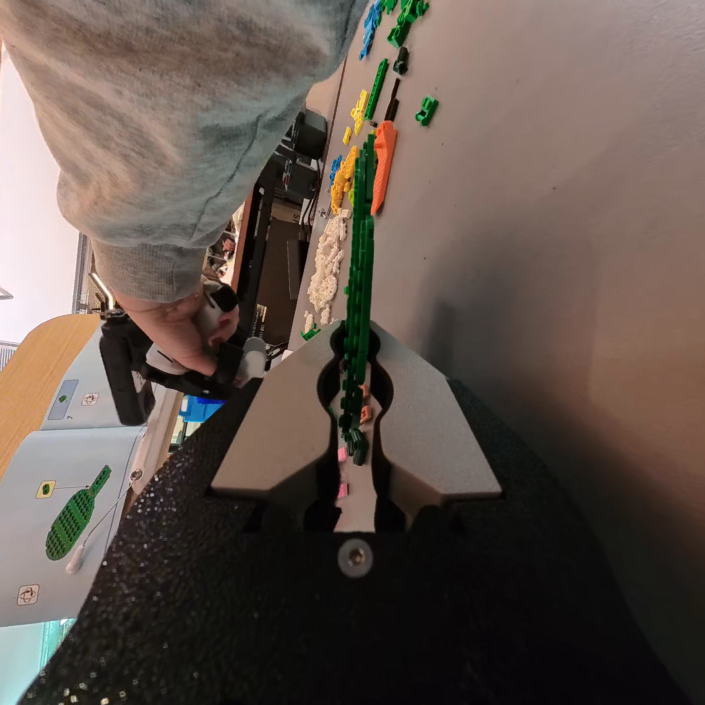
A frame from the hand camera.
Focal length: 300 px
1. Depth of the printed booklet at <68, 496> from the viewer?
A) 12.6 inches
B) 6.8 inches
A) 12.6 inches
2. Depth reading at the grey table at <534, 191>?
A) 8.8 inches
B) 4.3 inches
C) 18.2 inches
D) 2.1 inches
B) 4.3 inches
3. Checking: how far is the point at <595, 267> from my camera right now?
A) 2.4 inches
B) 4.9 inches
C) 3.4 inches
C) 3.4 inches
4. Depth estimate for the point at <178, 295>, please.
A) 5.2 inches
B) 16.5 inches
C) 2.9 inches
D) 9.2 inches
D) 9.2 inches
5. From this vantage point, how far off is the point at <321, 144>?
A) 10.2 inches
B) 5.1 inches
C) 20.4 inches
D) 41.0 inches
C) 20.4 inches
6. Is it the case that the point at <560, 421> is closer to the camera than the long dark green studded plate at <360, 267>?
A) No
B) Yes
B) Yes
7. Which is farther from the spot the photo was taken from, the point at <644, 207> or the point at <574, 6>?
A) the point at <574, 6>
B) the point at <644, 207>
A) the point at <574, 6>
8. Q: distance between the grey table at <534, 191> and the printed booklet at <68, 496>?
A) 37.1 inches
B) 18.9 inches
B) 18.9 inches
